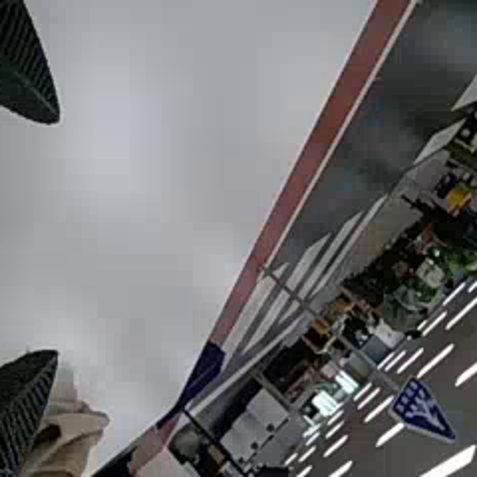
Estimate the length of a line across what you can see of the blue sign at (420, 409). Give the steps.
Actual span ≈ 48.0 cm
Endpoints: (398, 394), (454, 432)
Span in the image = √((454 - 398)² + (432 - 394)²) = 68 px
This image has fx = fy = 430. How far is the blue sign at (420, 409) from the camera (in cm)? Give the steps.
Depth = focal length × actual span / span in the image = 430 × 48.0 / 68 = 303.5 cm
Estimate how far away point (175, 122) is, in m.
0.336
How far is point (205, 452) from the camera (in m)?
7.916
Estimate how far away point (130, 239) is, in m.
0.399
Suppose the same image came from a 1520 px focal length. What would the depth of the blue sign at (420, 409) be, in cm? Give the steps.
Depth = focal length × actual span / span in the image = 1520 × 48.0 / 68 = 1072.9 cm
